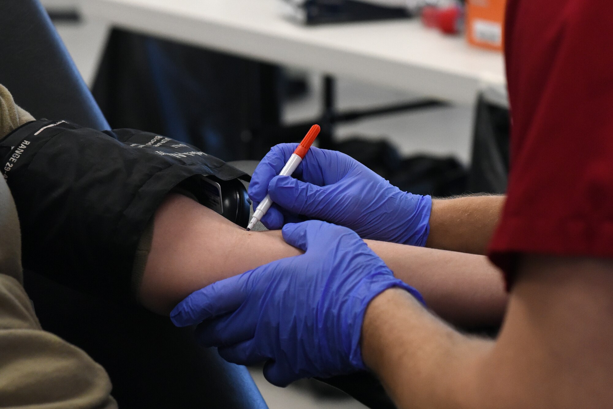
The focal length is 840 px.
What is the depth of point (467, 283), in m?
0.726
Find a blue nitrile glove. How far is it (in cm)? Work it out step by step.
Pixel: (295, 306)
Edge pixels: (199, 341), (391, 271)
Apparent size = √((391 - 199)² + (341 - 271)²) = 204 px
Physical size ≈ 16.5 cm
Distance = focal length × physical size / apparent size = 840 × 16.5 / 204 = 67.9 cm
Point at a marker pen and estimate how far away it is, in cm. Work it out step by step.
Pixel: (286, 171)
Edge pixels: (247, 230), (318, 125)
Apparent size = √((318 - 247)² + (230 - 125)²) = 127 px
Physical size ≈ 11.8 cm
Distance = focal length × physical size / apparent size = 840 × 11.8 / 127 = 78.0 cm
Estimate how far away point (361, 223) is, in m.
0.811
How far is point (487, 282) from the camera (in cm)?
72.4
